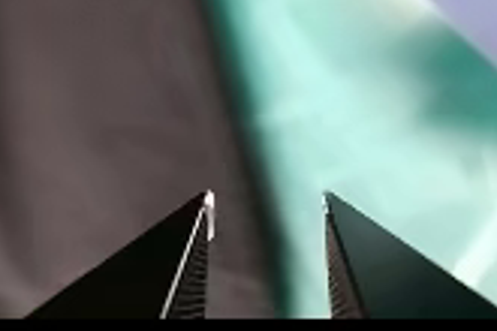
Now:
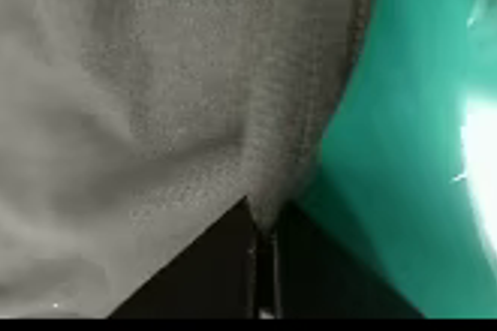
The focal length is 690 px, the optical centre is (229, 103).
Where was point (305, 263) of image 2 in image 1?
on the gripper
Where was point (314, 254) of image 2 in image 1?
on the gripper
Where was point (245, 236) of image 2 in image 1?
on the gripper
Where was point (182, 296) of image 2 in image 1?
on the gripper
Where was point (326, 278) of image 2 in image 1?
on the gripper
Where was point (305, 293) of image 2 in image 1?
on the gripper
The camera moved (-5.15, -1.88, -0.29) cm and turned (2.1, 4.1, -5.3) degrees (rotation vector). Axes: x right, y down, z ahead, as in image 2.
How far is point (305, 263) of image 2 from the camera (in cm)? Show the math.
In image 1: it moves with the camera, so can't triangulate
Depth ≈ 12.4 cm
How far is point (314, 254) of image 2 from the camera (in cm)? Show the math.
In image 1: it moves with the camera, so can't triangulate
Depth ≈ 12.7 cm
